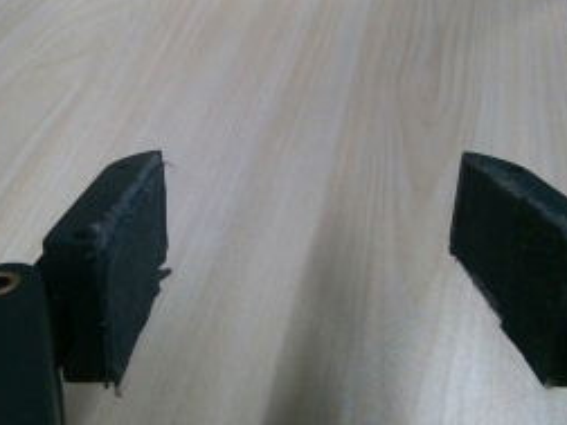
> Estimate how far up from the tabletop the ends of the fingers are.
63 millimeters
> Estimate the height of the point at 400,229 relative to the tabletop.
0 millimeters
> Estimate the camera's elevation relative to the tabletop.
156 millimeters
